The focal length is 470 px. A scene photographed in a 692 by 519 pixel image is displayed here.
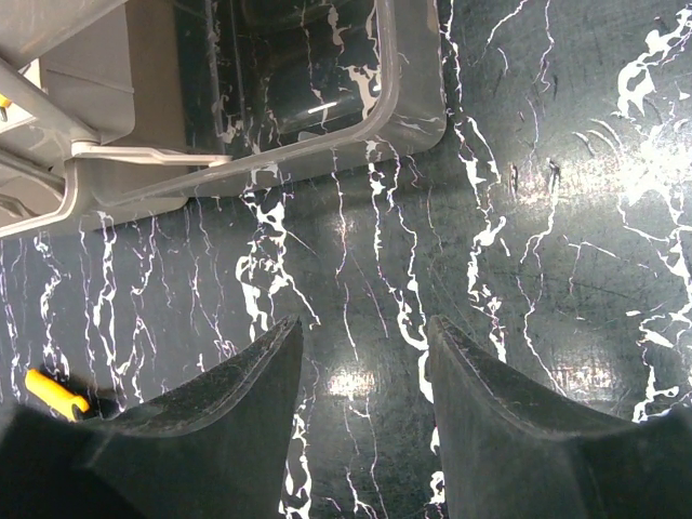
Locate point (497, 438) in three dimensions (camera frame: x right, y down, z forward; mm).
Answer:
(23, 27, 68)

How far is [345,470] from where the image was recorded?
1.092 feet

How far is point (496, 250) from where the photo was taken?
27.0 centimetres

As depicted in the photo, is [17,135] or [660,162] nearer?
[660,162]

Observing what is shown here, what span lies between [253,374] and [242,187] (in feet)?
0.837

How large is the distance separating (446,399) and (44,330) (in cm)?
58.1

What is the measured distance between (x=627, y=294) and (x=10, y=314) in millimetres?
674

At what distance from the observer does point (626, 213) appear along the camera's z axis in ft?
0.763

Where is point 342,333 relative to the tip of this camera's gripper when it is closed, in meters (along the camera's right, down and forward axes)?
(-0.002, 0.033, 0.181)

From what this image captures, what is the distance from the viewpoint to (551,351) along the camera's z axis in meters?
0.254

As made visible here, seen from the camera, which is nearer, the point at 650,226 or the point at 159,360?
the point at 650,226

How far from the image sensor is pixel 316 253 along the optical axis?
34.1 centimetres

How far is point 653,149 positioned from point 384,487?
0.262 m

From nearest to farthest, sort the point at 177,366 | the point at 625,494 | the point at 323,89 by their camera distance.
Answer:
the point at 625,494 → the point at 323,89 → the point at 177,366

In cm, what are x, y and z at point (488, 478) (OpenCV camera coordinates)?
(2.3, 3.5, 7.3)

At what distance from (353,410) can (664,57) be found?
276 mm

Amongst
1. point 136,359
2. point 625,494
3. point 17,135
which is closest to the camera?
point 625,494

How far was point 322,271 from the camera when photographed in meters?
0.338

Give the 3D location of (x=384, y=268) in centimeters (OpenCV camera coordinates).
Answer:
(2.6, 0.6, 31.1)

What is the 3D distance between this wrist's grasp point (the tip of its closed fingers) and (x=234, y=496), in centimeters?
7.7

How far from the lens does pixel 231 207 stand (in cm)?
38.5

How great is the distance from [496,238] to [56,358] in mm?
513

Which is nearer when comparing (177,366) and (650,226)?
(650,226)

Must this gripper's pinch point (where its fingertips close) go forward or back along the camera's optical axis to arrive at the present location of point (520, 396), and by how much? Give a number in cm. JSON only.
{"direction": "back", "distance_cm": 6.7}

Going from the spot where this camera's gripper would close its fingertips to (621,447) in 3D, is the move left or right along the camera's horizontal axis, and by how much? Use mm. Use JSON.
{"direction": "right", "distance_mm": 25}

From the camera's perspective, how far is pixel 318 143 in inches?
8.02

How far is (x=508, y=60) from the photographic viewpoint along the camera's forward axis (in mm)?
263
